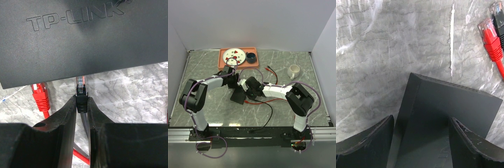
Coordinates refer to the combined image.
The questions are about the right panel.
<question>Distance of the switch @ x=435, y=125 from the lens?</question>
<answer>5.8 in</answer>
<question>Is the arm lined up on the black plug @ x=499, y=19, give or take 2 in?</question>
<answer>nope</answer>
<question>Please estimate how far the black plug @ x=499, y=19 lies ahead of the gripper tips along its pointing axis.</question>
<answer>3.0 in</answer>
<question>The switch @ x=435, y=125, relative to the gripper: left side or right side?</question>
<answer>right</answer>
